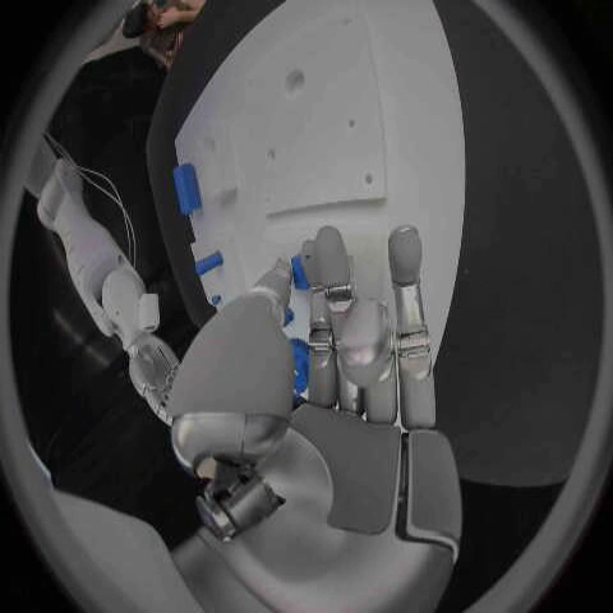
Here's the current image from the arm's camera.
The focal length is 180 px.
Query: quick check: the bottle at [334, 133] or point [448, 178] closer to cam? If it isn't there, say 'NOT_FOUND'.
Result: NOT_FOUND
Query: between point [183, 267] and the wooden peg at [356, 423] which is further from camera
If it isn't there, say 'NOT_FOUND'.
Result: NOT_FOUND
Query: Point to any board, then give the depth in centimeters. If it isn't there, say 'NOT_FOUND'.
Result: [346, 115], 8.3 centimeters
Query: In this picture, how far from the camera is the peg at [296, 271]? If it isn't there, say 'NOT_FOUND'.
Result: I'd say 12.6 centimeters.
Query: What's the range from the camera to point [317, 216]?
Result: I'd say 12.7 centimeters.
